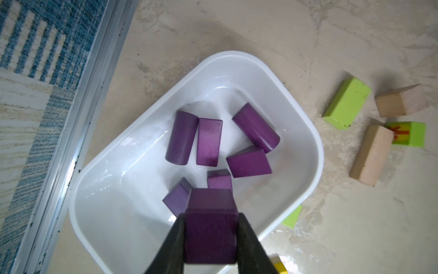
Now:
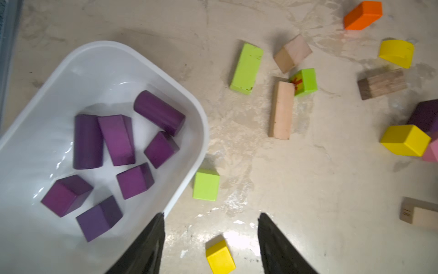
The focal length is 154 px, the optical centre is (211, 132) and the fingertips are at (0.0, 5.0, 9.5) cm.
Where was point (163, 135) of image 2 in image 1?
[264, 153]
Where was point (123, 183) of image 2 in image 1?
[211, 186]
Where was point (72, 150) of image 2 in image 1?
[165, 141]
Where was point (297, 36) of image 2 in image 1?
[417, 86]
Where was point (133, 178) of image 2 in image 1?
[222, 184]
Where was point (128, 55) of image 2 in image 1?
[259, 70]
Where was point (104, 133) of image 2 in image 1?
[200, 133]
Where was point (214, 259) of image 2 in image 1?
out of view
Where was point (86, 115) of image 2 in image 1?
[188, 113]
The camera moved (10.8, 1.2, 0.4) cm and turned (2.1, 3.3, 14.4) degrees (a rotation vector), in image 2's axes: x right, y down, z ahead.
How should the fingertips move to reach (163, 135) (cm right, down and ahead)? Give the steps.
Match in image 1: (264, 153)
Lens distortion: small
Corrected for the turn = (264, 153) rotated by (-2.1, -3.3, -14.4) degrees = (259, 146)
Shift in x = 259 - 163 = 96 px
Pixels from centre = 259 - 211 = 48 px
Depth = (focal length * move right - pixels from centre * move ahead) / shift = (154 * 10.8 - 48 * 0.4) / 96 = (1663.2 - 19.2) / 96 = 1644 / 96 = 17.1 cm
Right of the camera = (x - centre x) * depth / focal length = (163 - 211) * 17.1 / 154 = -5.3 cm
Down from the camera = (y - centre y) * depth / focal length = (135 - 132) * 17.1 / 154 = 0.3 cm
Offset = (right, down, depth) - fingertips = (-5.3, 0.3, 17.1) - (0.0, 5.0, 9.5) = (-5.3, -4.7, 7.6) cm
Between the fingers? no
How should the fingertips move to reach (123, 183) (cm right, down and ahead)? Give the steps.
Match in image 1: (211, 186)
Lens distortion: small
Corrected for the turn = (211, 186) rotated by (-2.1, -3.3, -14.4) degrees = (216, 192)
Shift in x = 216 - 123 = 93 px
Pixels from centre = 216 - 211 = 5 px
Depth = (focal length * move right - pixels from centre * move ahead) / shift = (154 * 10.8 - 5 * 0.4) / 93 = (1663.2 - 2) / 93 = 1661.2 / 93 = 17.9 cm
Right of the camera ~ -10.4 cm
Down from the camera ~ 5.5 cm
Offset = (right, down, depth) - fingertips = (-10.4, 5.5, 17.9) - (0.0, 5.0, 9.5) = (-10.4, 0.5, 8.4) cm
Between the fingers? no
